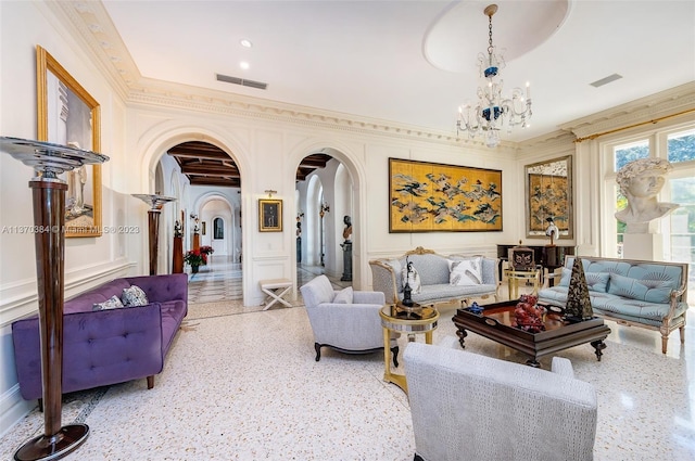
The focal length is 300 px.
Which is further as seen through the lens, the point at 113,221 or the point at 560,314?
the point at 113,221

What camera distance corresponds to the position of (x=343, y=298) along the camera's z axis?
3.27m

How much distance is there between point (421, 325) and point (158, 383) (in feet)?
7.99

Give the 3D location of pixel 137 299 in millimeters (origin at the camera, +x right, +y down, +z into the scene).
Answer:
(-2302, 761, 3232)

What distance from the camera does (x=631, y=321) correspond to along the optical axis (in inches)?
132

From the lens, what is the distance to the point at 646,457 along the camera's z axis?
1.77 meters

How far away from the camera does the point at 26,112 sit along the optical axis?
2307mm

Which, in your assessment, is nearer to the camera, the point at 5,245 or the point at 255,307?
the point at 5,245

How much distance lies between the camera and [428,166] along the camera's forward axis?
688 centimetres

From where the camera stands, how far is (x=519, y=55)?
12.8 ft

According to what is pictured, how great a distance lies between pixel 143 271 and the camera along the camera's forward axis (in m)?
4.86

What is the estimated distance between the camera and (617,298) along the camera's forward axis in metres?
3.71

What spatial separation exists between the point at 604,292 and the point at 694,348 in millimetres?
950

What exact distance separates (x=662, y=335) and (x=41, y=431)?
5.63 m

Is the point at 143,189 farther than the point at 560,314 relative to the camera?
Yes

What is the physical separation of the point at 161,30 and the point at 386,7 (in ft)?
8.28

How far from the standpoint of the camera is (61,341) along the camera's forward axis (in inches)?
76.0

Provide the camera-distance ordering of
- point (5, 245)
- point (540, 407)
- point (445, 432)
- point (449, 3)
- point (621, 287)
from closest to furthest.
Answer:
1. point (540, 407)
2. point (445, 432)
3. point (5, 245)
4. point (449, 3)
5. point (621, 287)

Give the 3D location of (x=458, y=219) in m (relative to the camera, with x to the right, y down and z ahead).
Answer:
(2.74, -0.27, 7.25)

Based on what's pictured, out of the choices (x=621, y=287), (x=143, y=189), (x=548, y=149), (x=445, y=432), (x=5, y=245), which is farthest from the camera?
(x=548, y=149)

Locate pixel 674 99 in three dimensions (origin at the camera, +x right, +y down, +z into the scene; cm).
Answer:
(556, -223, 501)

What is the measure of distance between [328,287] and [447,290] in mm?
2053

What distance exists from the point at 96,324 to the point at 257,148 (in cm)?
385
